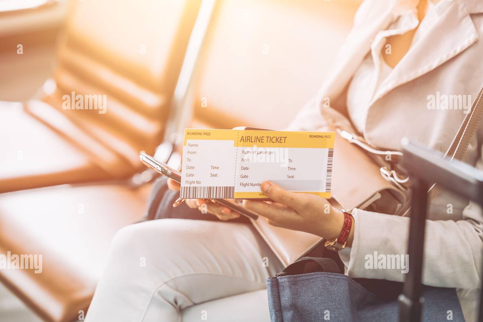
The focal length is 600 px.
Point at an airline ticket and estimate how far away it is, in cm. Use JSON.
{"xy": [255, 162], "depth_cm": 70.0}
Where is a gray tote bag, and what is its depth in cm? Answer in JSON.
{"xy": [349, 305], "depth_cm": 73.6}
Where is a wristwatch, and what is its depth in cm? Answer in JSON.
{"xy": [342, 235], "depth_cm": 75.9}
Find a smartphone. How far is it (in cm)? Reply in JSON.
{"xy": [177, 179], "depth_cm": 78.0}
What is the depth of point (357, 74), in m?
0.904
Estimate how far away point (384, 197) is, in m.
0.833
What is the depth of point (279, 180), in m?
0.712
